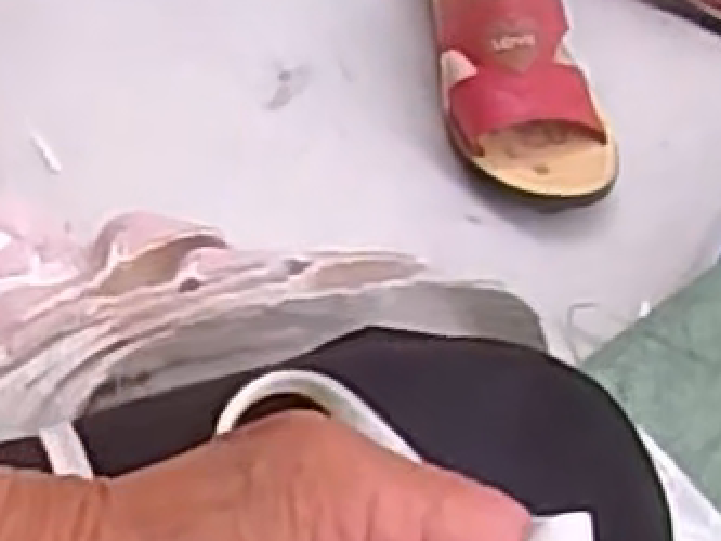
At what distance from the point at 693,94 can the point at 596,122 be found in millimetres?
82

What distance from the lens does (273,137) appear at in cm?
88.2

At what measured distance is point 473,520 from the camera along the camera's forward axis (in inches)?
11.60

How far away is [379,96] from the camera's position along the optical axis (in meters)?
0.882

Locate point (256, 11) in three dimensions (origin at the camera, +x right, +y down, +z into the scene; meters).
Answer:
(-0.064, -0.160, 0.923)

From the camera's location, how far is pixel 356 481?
283mm

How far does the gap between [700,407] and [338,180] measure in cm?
24.5

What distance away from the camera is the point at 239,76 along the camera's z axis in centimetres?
89.8

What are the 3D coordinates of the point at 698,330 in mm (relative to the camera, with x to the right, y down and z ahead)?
(176, 31, 780)

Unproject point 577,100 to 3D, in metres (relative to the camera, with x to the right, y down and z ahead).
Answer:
(0.122, -0.096, 0.840)

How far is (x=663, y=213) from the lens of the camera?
84.8 cm

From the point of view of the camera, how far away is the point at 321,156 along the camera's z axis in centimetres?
87.7

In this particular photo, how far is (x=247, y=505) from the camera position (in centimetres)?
27.3

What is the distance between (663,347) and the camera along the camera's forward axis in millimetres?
779

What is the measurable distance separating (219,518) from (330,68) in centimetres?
64.5
